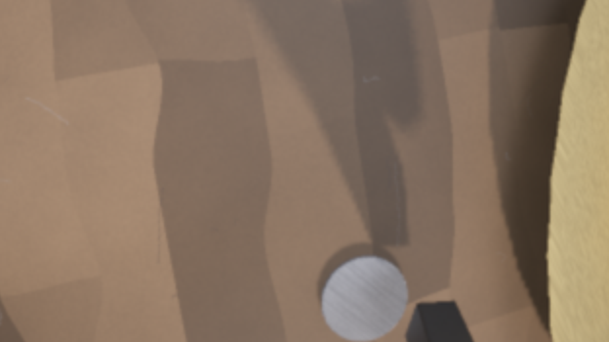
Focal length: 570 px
Input: Distance of the point at [118, 120] from the lens? No need to be exact. Spell it out.
Output: One hundred twelve millimetres
Input: Distance of the point at [114, 272] from the lens? No need to be exact. Spell it out.
Output: One hundred fourteen millimetres
Input: The coin at [364, 298] is how far from the point at [114, 272]? No need to be exact. Spell it out.
Output: Fifty-four millimetres
Input: I need to know: is the point at [272, 172] over 230 millimetres from the camera?
Output: No
